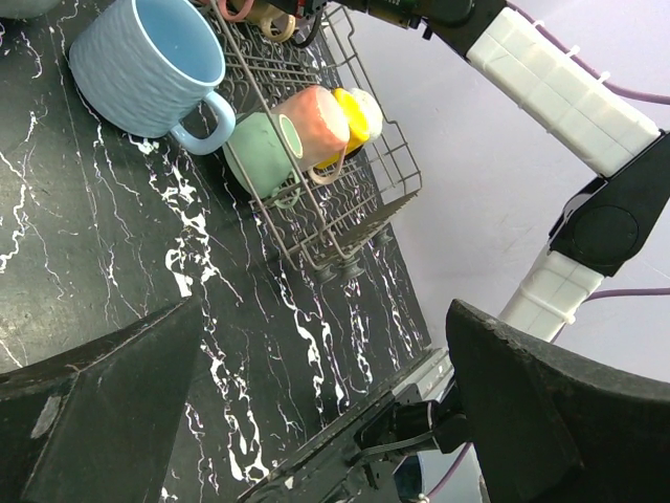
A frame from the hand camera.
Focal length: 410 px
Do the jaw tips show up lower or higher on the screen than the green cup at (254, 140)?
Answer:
lower
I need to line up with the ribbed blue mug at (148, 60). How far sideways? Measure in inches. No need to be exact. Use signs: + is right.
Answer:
-5
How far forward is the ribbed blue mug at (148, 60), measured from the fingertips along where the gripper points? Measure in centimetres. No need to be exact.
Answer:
22
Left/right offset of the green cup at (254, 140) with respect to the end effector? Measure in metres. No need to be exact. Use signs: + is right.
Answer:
-0.07
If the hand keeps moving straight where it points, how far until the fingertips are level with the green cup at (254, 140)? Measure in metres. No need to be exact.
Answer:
0.27
